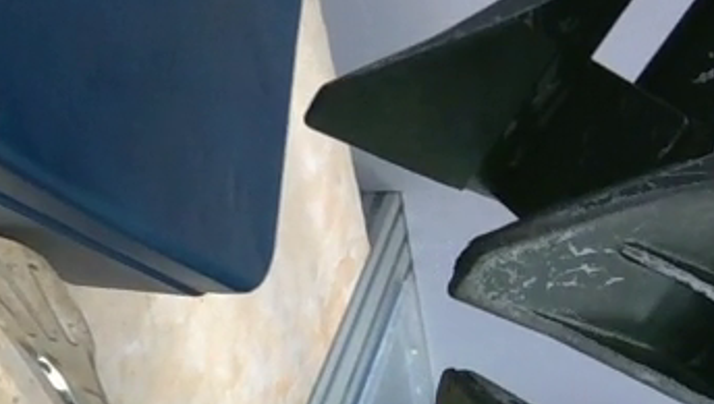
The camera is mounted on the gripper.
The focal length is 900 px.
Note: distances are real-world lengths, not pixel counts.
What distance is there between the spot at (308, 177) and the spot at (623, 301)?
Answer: 0.355m
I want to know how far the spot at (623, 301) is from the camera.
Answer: 0.207m
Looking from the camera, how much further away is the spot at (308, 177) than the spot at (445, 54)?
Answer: 0.287m
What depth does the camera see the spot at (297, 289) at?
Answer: 0.543m
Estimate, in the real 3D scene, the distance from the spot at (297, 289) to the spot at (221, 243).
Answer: 0.256m
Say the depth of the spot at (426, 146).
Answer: 0.276m
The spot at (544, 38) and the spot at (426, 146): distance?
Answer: 0.044m
